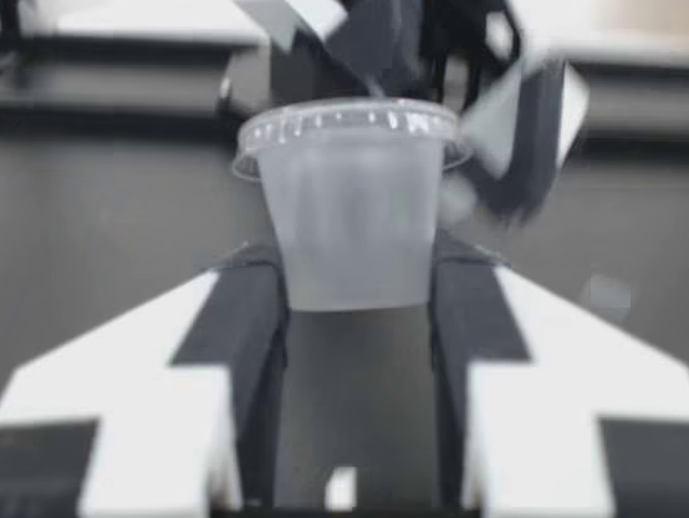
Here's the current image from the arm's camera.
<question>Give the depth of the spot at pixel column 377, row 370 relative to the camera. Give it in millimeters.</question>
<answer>roughly 379 millimeters</answer>
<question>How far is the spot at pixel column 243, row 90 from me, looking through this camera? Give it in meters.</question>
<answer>roughly 0.585 meters</answer>
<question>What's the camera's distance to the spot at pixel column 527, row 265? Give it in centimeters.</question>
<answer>roughly 46.9 centimeters</answer>
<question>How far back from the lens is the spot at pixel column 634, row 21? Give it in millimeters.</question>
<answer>roughly 840 millimeters</answer>
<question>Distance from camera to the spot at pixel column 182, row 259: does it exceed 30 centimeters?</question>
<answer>yes</answer>
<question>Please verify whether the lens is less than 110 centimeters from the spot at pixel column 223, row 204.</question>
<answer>yes</answer>
